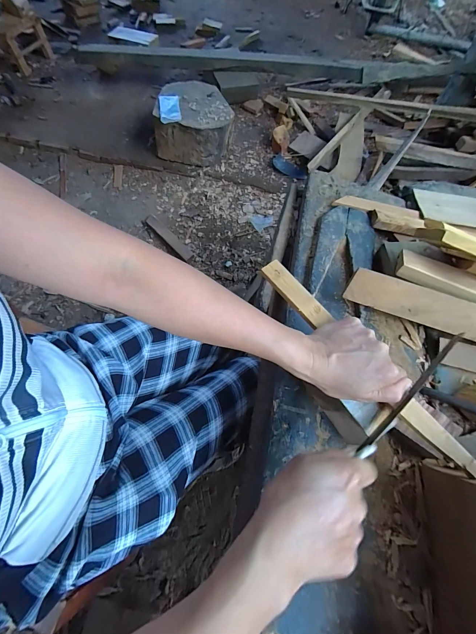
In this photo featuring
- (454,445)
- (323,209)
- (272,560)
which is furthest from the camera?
(323,209)

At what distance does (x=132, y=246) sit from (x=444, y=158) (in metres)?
1.540

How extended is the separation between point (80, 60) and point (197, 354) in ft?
6.450

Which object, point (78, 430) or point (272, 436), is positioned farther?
point (272, 436)

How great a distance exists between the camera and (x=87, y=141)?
137.5cm

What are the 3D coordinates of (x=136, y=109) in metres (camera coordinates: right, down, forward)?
(-0.605, -1.245, 1.531)

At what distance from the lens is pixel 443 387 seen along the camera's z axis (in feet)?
1.415

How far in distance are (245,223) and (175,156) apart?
0.497 meters

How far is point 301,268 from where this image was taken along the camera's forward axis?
1.612 ft

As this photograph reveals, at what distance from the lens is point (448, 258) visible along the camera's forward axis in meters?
0.474

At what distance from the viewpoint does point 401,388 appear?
1.086 feet

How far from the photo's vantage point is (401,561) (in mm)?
355

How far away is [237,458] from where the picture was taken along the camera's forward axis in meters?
0.925

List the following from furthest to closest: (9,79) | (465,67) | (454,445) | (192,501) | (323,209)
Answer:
(9,79)
(465,67)
(192,501)
(323,209)
(454,445)

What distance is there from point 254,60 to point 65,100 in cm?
115.2

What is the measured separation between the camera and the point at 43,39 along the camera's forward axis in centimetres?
158.2

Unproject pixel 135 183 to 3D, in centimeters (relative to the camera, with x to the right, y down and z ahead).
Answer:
(-51.4, -67.5, 133.2)

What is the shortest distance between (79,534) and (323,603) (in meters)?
0.277

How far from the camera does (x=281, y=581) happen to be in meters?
0.233

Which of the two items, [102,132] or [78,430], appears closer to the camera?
[78,430]

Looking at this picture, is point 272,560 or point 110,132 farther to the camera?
point 110,132

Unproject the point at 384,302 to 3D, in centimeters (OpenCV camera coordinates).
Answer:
(21.4, -2.7, 43.3)

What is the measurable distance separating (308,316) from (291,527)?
208mm
